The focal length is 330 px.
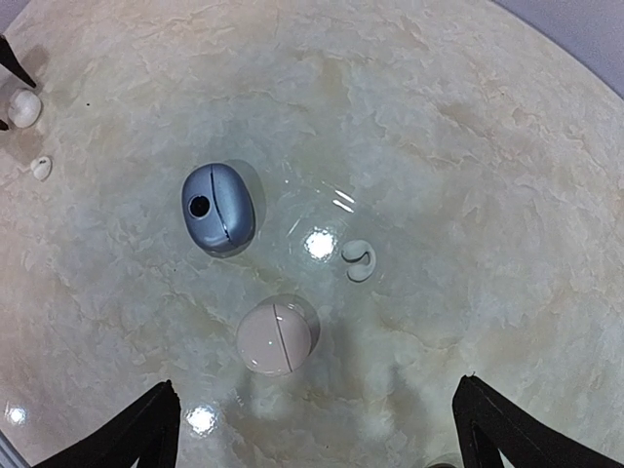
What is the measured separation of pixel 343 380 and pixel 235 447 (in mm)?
97

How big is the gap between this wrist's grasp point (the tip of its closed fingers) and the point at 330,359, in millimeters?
132

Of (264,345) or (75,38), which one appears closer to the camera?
(264,345)

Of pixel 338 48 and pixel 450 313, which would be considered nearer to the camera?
pixel 450 313

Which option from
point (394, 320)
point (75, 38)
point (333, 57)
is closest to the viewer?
point (394, 320)

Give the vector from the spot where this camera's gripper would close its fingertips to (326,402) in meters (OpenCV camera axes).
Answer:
(0.008, 0.067, 0.121)

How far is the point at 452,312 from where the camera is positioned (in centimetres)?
22.3

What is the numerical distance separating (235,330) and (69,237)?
0.17 metres

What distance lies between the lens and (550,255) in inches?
8.96

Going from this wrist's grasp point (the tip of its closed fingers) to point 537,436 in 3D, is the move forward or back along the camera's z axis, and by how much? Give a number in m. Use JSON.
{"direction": "back", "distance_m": 0.039}

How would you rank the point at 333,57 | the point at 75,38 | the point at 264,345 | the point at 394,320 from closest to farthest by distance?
the point at 264,345 → the point at 394,320 → the point at 333,57 → the point at 75,38

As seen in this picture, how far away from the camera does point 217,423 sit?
0.21m

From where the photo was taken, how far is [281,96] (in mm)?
256

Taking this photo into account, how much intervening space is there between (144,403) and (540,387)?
0.919 feet

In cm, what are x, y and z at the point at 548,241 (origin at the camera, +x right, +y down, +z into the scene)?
(19.6, 0.7, 23.0)

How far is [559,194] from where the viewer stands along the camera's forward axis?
237 millimetres

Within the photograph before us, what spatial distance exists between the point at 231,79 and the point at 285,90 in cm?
5.0

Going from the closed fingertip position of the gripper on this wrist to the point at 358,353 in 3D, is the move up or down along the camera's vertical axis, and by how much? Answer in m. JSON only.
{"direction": "down", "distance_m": 0.031}

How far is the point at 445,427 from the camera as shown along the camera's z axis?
207 millimetres

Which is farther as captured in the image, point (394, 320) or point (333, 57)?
point (333, 57)

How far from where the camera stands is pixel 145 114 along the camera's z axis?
0.26 meters

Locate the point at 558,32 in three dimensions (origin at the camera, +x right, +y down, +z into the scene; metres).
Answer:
(0.289, -0.236, 0.268)

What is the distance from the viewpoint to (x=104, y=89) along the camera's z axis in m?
0.27

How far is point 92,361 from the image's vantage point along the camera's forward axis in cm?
22.1

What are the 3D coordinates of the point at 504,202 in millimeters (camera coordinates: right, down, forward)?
(153, -24, 236)

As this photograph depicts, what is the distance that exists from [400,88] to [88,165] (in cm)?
28.5

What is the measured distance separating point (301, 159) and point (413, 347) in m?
0.16
